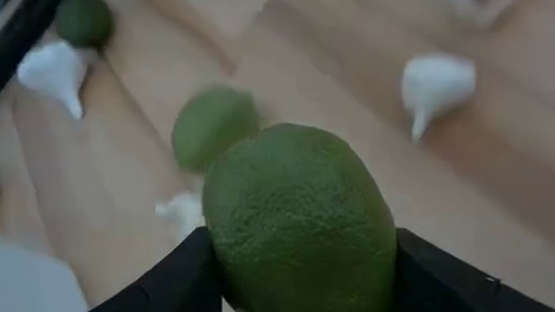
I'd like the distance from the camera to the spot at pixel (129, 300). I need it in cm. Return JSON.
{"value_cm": 6.7}
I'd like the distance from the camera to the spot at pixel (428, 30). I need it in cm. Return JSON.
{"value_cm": 24.8}
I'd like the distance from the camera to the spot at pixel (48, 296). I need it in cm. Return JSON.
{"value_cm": 28.6}
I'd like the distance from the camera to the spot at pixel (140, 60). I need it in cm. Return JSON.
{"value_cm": 39.8}
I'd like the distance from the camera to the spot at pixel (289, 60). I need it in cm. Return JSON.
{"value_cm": 29.7}
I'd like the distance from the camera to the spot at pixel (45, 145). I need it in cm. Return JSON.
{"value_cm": 43.6}
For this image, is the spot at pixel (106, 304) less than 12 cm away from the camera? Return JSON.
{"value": true}
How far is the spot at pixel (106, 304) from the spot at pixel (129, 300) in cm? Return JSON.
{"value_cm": 0.3}
